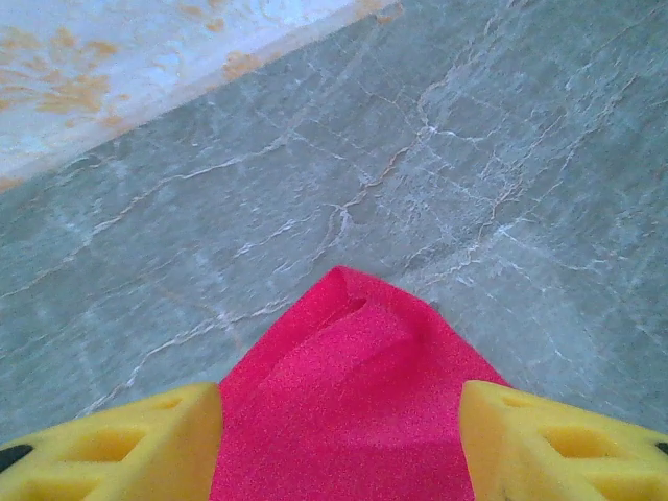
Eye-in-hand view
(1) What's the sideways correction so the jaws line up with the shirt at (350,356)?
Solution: right: 4 mm
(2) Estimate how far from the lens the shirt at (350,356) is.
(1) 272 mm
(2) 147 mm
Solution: 2
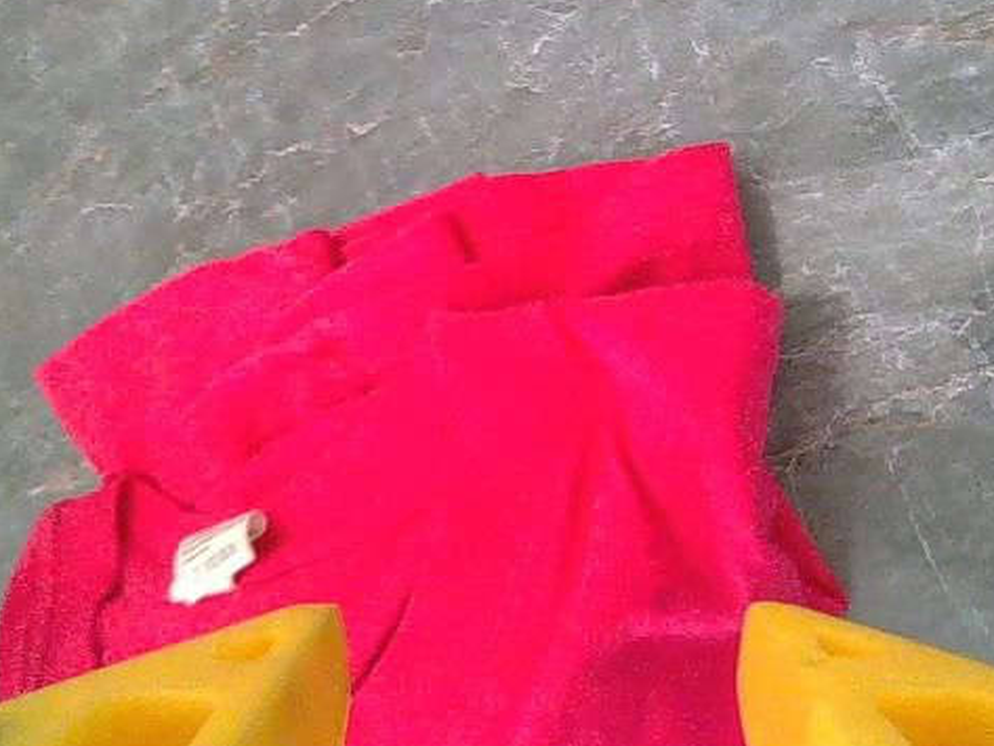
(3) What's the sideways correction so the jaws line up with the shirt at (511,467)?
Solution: left: 6 mm
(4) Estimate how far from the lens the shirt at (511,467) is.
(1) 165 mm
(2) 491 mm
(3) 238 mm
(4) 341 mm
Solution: 1
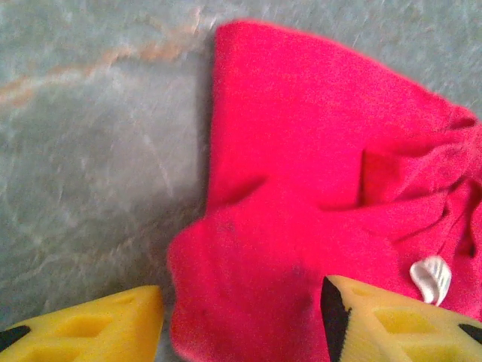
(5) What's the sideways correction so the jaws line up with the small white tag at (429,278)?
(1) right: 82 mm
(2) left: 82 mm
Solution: 1
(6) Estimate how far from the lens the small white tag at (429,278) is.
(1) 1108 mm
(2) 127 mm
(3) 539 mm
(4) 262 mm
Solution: 2
